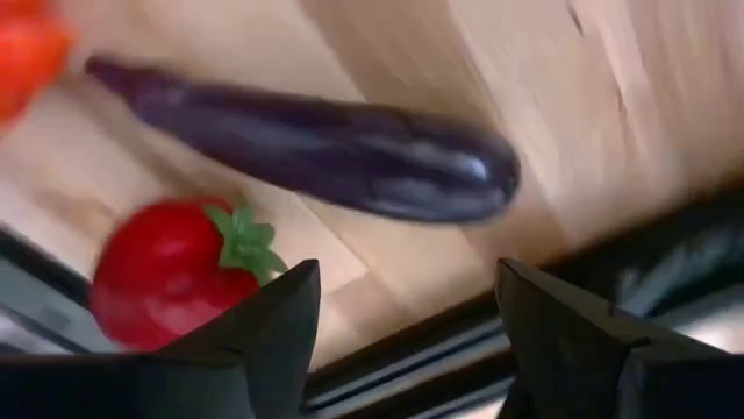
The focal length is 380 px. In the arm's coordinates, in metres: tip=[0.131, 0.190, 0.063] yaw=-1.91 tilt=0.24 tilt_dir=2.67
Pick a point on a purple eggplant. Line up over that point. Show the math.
Purple eggplant: pixel (403, 164)
Going straight down, the gripper lands at: (410, 205)
Error right in the picture: about -0.003 m
Error up in the picture: about 0.016 m
Picture right, in the arm's axes = (cos(yaw), sin(yaw)) = (cos(-1.91), sin(-1.91)) = (-0.333, -0.943)
Picture up, in the arm's axes = (-sin(yaw), cos(yaw)) = (0.943, -0.333)
Move = error right * picture right + error up * picture up = -0.003 * (-0.333, -0.943) + 0.016 * (0.943, -0.333) = (0.016, -0.002) m
New position = tip + move = (0.131, 0.190) + (0.016, -0.002) = (0.147, 0.188) m
Length of the move = sqrt(0.016^2 + (-0.002)^2) = 0.016 m
Lined up before the move (within 0.02 m)? 0.016 < 0.02, so yes
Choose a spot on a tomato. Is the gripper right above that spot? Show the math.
Tomato: pixel (187, 261)
Going straight down, the gripper lands at: (410, 205)
Error right in the picture: about -0.083 m
Error up in the picture: about -0.018 m
Picture right, in the arm's axes = (cos(yaw), sin(yaw)) = (cos(-1.91), sin(-1.91)) = (-0.333, -0.943)
Picture up, in the arm's axes = (-sin(yaw), cos(yaw)) = (0.943, -0.333)
Move = error right * picture right + error up * picture up = -0.083 * (-0.333, -0.943) + (-0.018) * (0.943, -0.333) = (0.011, 0.084) m
New position = tip + move = (0.131, 0.190) + (0.011, 0.084) = (0.142, 0.274) m
Length of the move = sqrt(0.011^2 + 0.084^2) = 0.085 m
Lined up (within 0.02 m)? 0.085 >= 0.02, so no
